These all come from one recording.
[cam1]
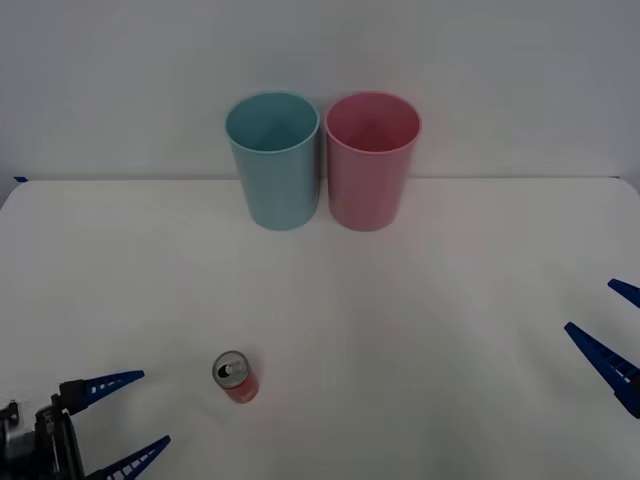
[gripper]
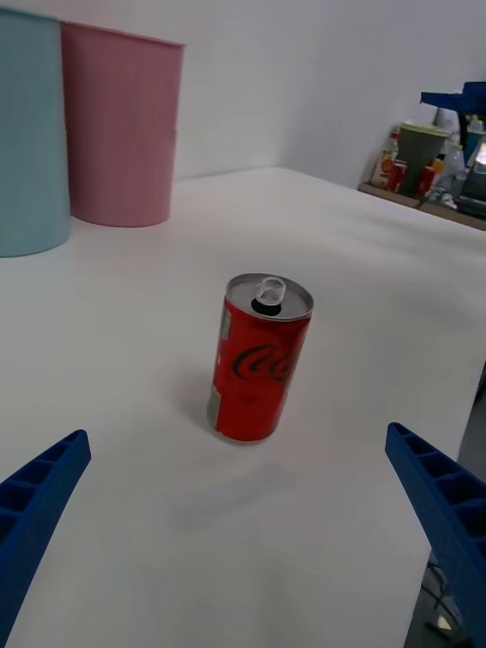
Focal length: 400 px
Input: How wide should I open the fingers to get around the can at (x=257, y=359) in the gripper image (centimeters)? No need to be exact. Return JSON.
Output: {"estimate_cm": 5}
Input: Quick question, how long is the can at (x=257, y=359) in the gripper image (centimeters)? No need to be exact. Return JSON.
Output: {"estimate_cm": 11}
